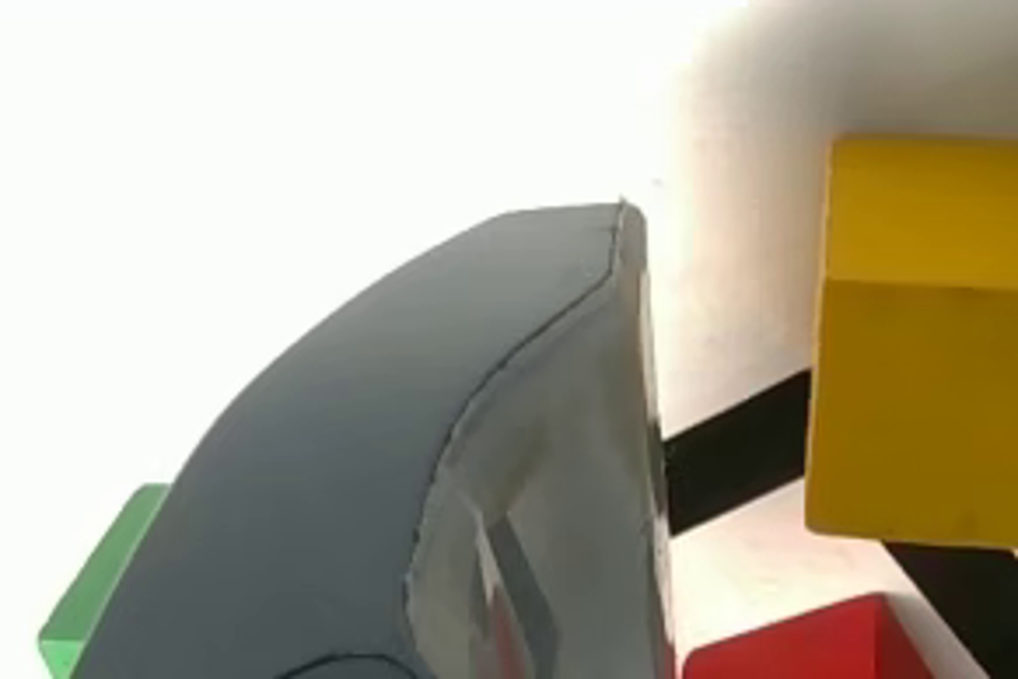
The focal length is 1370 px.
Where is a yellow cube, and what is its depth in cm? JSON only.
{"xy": [991, 323], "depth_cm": 16.1}
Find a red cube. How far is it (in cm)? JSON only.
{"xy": [834, 677], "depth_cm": 23.0}
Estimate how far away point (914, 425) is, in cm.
17.1
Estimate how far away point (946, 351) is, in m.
0.164
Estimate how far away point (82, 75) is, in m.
0.206
